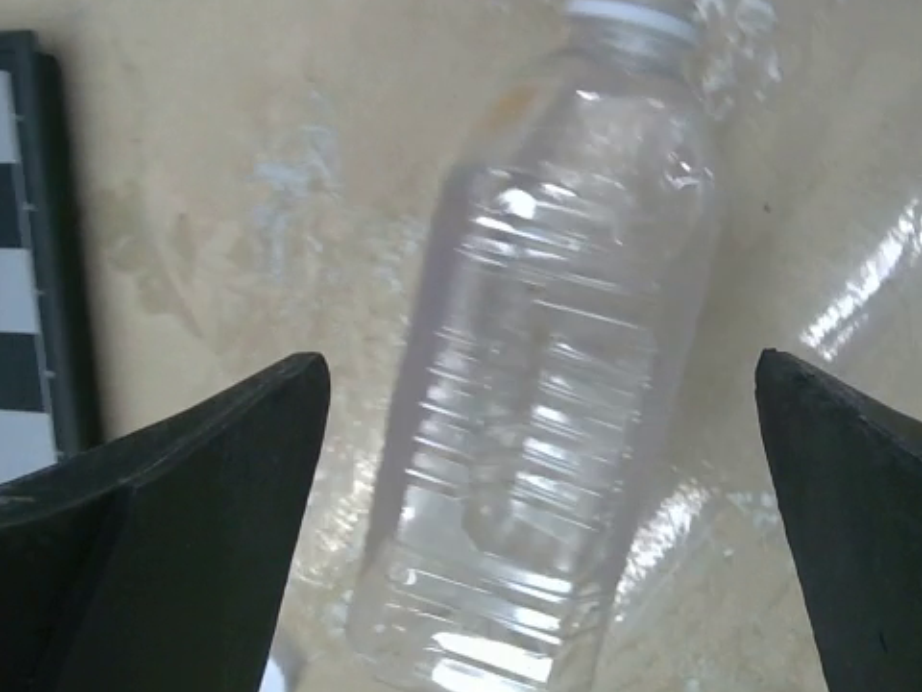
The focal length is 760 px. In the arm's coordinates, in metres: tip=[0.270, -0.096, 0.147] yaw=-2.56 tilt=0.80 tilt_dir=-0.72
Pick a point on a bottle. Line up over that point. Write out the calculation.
Bottle: at (494, 612)
Going straight down, the gripper lands at: (635, 287)
Error right in the picture ≈ -0.029 m
Error up in the picture ≈ -0.089 m
Picture right, in the arm's axes = (cos(yaw), sin(yaw)) = (cos(-2.56), sin(-2.56)) = (-0.836, -0.549)
Picture up, in the arm's axes = (-sin(yaw), cos(yaw)) = (0.549, -0.836)
Move = error right × picture right + error up × picture up = -0.029 × (-0.836, -0.549) + (-0.089) × (0.549, -0.836) = (-0.025, 0.090) m
Goal = tip + move = (0.270, -0.096) + (-0.025, 0.090) = (0.245, -0.006) m
Distance to move = √((-0.025)² + 0.090²) = 0.093 m
Lined up to begin with (within 0.02 m)? 0.093 ≥ 0.02, so no
